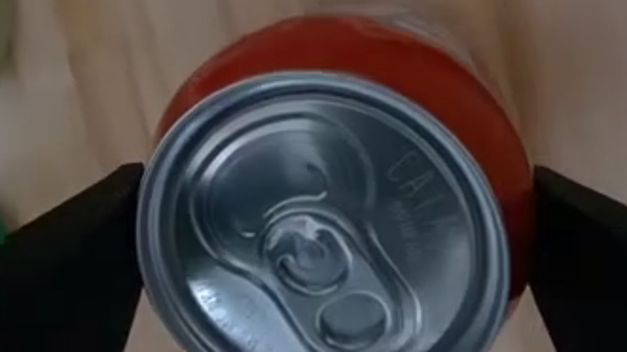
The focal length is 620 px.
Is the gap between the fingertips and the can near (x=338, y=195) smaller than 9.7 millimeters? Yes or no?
no

